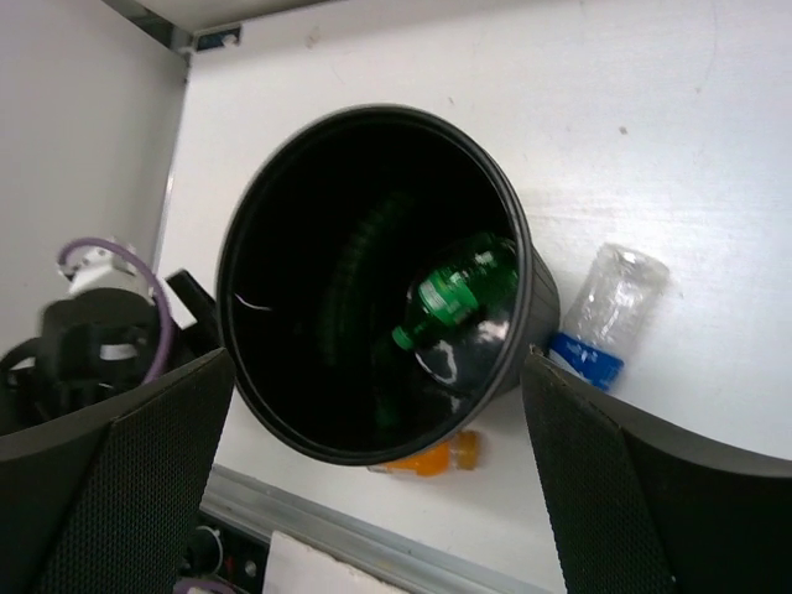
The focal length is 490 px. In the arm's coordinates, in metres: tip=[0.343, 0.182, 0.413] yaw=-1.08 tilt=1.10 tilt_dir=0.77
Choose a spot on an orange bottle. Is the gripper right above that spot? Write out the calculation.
Orange bottle: pixel (458, 452)
Where the gripper would land: (502, 365)
Offset right in the image: about -0.120 m
Offset up in the image: about -0.088 m
Image right, in the arm's axes = (cos(yaw), sin(yaw)) = (cos(-1.08), sin(-1.08)) = (0.471, -0.882)
Image up, in the arm's axes = (-sin(yaw), cos(yaw)) = (0.882, 0.471)
Move = offset right * image right + offset up * image up = -0.120 * (0.471, -0.882) + (-0.088) * (0.882, 0.471) = (-0.134, 0.064) m
Goal = tip + move = (0.343, 0.182) + (-0.134, 0.064) = (0.209, 0.246) m
Distance to move = sqrt((-0.134)^2 + 0.064^2) = 0.148 m
Lined up (within 0.02 m)? 0.148 >= 0.02, so no
